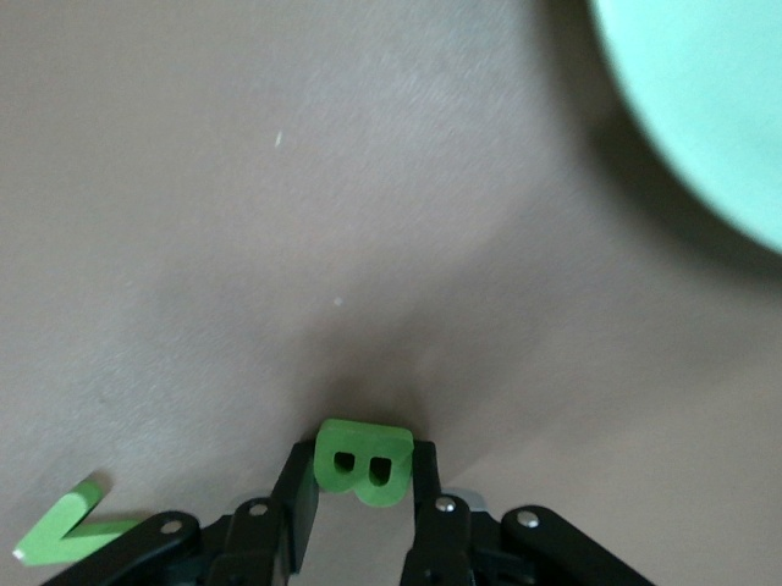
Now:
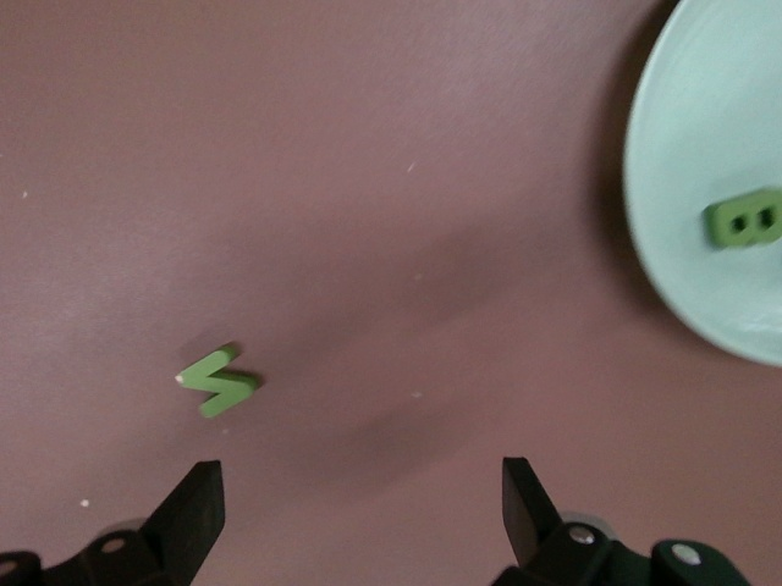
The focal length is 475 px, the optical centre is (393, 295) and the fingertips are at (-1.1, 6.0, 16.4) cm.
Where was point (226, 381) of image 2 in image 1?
[92, 539]
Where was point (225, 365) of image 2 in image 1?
[86, 513]
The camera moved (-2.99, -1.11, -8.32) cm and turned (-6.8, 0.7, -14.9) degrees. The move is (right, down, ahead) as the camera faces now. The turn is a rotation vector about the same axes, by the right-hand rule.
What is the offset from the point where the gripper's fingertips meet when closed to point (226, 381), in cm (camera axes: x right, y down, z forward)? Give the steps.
Same point in image 1: (92, 539)
Lens distortion: small
With the camera's turn undone = (92, 539) rotated by (6.8, -0.7, 14.9) degrees = (53, 392)
Parallax in x = 53 − 226 = -173 px
Pixels from centre = 53 − 393 = -340 px
Depth = (focal length × move right − pixels from centre × move ahead) / parallax = (475 × (-2.99) − (-340) × (-8.32)) / (-173) = (-1420.25 − 2828.8) / (-173) = -4249.05 / (-173) = 24.6 cm
Right of the camera = (x − centre x) × depth / focal length = (226 − 393) × 24.6 / 475 = -8.6 cm
Down from the camera = (y − centre y) × depth / focal length = (381 − 295) × 24.6 / 475 = 4.5 cm
Offset = (right, down, depth) − fingertips = (-8.6, 4.5, 24.6) − (-1.1, 6.0, 16.4) = (-7.5, -1.5, 8.2) cm
Between the fingers? no
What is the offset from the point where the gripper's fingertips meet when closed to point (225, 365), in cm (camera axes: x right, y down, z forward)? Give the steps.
Same point in image 1: (86, 513)
Lens distortion: small
With the camera's turn undone = (86, 513) rotated by (6.8, -0.7, 14.9) degrees = (51, 367)
Parallax in x = 51 − 225 = -174 px
Pixels from centre = 51 − 393 = -342 px
Depth = (focal length × move right − pixels from centre × move ahead) / parallax = (475 × (-2.99) − (-342) × (-8.32)) / (-174) = (-1420.25 − 2845.44) / (-174) = -4265.69 / (-174) = 24.5 cm
Right of the camera = (x − centre x) × depth / focal length = (225 − 393) × 24.5 / 475 = -8.7 cm
Down from the camera = (y − centre y) × depth / focal length = (365 − 295) × 24.5 / 475 = 3.6 cm
Offset = (right, down, depth) − fingertips = (-8.7, 3.6, 24.5) − (-1.1, 6.0, 16.4) = (-7.6, -2.4, 8.1) cm
Between the fingers? no
